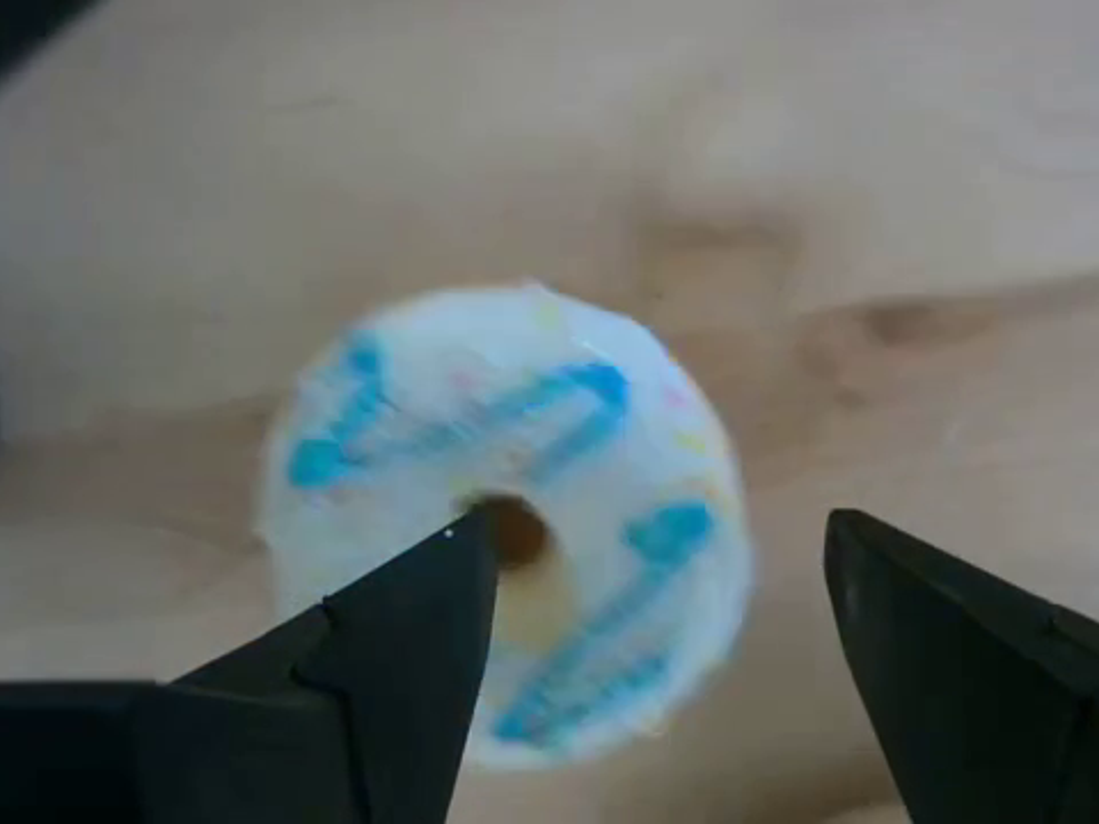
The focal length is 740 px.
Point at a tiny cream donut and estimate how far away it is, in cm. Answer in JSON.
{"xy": [500, 397], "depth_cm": 10.8}
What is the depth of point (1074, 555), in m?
0.13
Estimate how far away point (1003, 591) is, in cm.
7.8
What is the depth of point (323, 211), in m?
0.14
